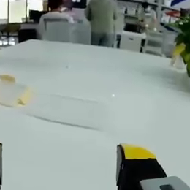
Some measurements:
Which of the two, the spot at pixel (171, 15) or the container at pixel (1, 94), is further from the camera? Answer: spot at pixel (171, 15)
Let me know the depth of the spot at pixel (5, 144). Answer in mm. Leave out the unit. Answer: 239
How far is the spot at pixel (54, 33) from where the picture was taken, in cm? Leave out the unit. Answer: 148.2
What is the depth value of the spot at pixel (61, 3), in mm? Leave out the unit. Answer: 2094
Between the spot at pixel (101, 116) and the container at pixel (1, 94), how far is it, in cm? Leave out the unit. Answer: 26.6
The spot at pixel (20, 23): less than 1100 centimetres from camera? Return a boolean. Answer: true
